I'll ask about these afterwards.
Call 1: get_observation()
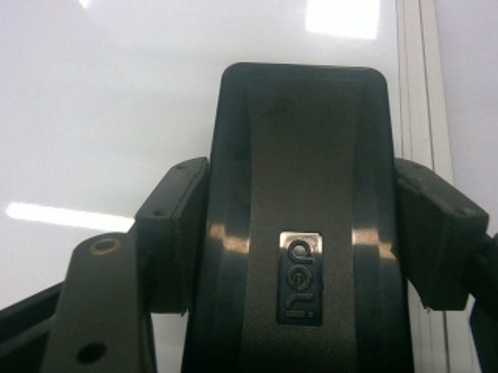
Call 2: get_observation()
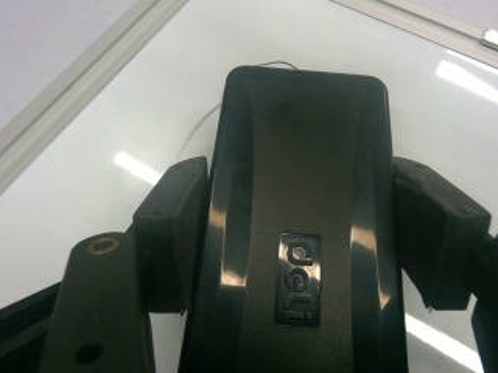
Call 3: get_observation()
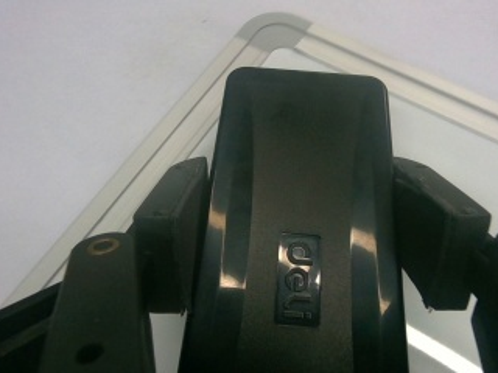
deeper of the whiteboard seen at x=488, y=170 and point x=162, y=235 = The whiteboard seen at x=488, y=170
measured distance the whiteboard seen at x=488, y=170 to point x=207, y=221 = 10.9 centimeters
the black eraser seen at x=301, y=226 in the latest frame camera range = 7.6 centimeters
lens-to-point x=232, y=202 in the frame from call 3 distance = 8.1 centimeters
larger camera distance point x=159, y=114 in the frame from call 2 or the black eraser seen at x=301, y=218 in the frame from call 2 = Point x=159, y=114 in the frame from call 2
